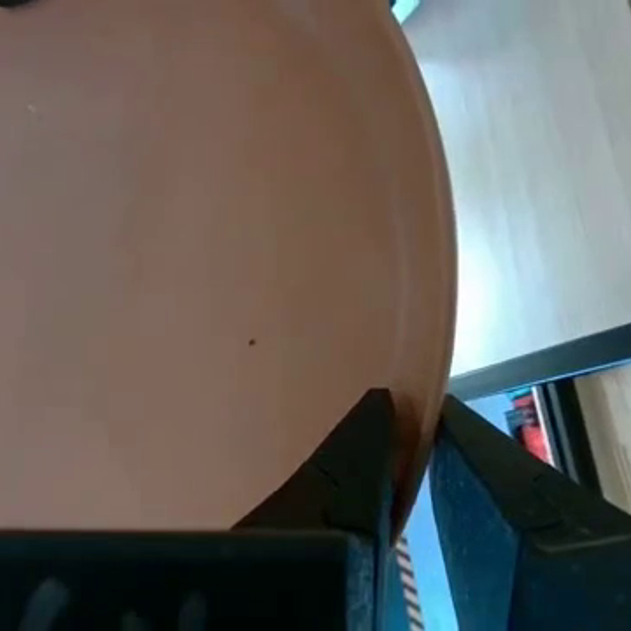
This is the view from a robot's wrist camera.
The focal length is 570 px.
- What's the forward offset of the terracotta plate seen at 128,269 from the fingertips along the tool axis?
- Something like 3.1 centimeters.
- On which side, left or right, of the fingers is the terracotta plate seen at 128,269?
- Confirmed: left.
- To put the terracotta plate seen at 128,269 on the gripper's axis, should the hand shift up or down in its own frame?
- Go up.
